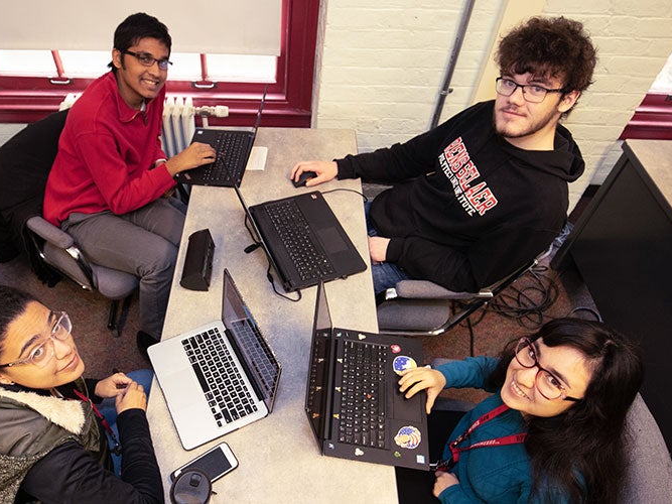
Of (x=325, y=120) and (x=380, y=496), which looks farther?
(x=325, y=120)

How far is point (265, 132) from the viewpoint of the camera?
7.16 ft

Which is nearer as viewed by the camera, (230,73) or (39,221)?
(39,221)

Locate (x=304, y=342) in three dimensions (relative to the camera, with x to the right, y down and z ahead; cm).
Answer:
(-9, 27, 148)

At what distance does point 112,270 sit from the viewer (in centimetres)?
197

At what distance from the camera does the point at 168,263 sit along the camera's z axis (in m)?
1.96

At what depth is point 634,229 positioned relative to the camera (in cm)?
229

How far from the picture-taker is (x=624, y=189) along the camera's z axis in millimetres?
2341

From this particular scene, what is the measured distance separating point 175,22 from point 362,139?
103cm

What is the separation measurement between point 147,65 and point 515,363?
155cm

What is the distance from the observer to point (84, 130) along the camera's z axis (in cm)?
173

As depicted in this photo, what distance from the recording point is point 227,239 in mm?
1737

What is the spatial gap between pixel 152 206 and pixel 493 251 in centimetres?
139

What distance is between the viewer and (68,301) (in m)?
2.40

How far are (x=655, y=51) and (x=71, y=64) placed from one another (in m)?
2.77

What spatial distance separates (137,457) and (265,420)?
32 centimetres

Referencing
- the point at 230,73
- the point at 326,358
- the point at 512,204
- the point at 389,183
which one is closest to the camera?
the point at 326,358

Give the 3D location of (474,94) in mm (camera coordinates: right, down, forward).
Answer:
(635, -729, 2354)

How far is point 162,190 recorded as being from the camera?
1936 mm

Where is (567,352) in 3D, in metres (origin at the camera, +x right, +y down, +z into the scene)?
(0.54, 0.24, 1.21)

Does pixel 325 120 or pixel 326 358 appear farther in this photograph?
pixel 325 120

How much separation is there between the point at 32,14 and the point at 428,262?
203 cm

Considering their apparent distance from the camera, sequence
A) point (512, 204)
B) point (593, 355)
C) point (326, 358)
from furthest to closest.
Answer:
point (512, 204) > point (326, 358) > point (593, 355)
